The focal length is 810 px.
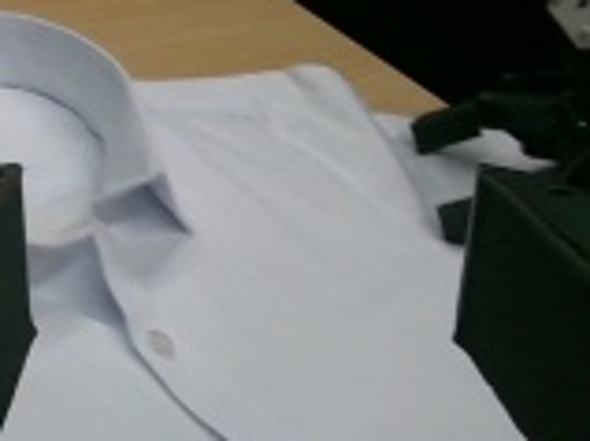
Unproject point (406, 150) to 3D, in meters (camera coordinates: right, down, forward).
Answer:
(0.066, -0.043, 0.505)

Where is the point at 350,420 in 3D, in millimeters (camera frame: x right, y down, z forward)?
(19, 73, 297)

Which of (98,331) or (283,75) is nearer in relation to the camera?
(98,331)

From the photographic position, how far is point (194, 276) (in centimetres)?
31.9

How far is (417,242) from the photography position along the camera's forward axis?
421mm

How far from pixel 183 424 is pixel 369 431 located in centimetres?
7.4

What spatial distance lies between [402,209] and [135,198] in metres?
0.176

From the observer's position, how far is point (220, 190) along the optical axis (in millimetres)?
372

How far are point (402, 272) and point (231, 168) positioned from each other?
95 mm

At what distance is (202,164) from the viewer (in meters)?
0.379

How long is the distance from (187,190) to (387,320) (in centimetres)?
10.5

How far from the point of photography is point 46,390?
241 millimetres

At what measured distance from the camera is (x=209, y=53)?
49.4cm

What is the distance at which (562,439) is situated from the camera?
8.8 centimetres

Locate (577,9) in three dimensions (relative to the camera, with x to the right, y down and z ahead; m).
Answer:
(0.143, -0.109, 0.436)

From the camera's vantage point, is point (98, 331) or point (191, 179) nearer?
point (98, 331)

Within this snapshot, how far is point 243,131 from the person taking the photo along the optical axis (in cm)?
42.6

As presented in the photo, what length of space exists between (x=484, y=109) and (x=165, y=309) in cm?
26.7

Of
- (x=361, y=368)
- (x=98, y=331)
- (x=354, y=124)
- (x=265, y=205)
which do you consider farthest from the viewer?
(x=354, y=124)

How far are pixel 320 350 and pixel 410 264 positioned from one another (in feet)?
0.316

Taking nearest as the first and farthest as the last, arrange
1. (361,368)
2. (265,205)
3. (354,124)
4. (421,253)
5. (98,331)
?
1. (98,331)
2. (361,368)
3. (265,205)
4. (421,253)
5. (354,124)

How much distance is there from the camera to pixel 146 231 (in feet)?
1.032

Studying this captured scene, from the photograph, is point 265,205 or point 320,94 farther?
point 320,94
